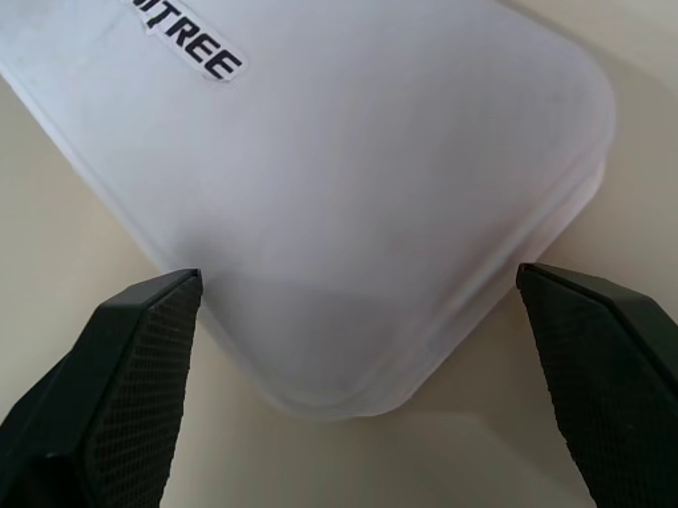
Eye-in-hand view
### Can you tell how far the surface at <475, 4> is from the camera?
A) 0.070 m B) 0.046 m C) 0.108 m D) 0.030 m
C

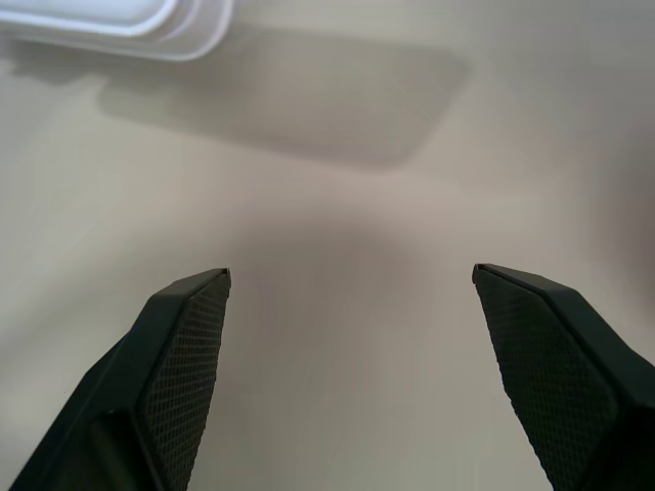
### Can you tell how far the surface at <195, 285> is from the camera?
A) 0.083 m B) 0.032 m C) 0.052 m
A

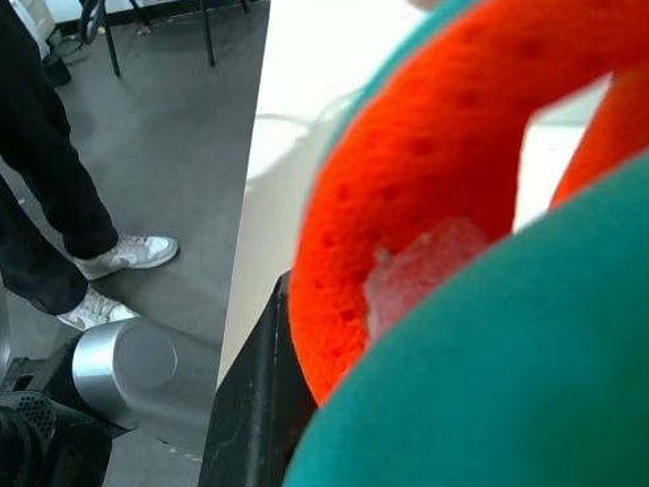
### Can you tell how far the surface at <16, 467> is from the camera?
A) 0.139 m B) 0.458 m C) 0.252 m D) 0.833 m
C

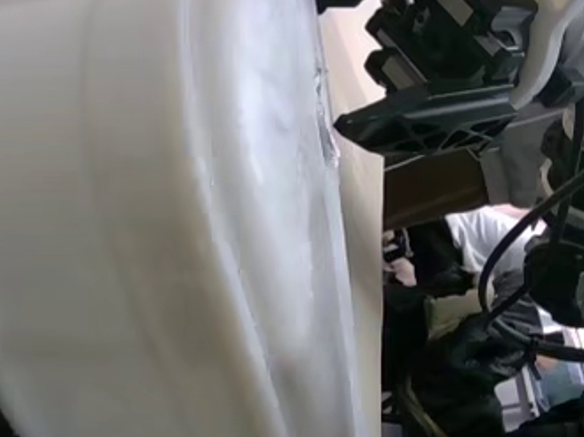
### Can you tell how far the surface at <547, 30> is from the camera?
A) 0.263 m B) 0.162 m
A

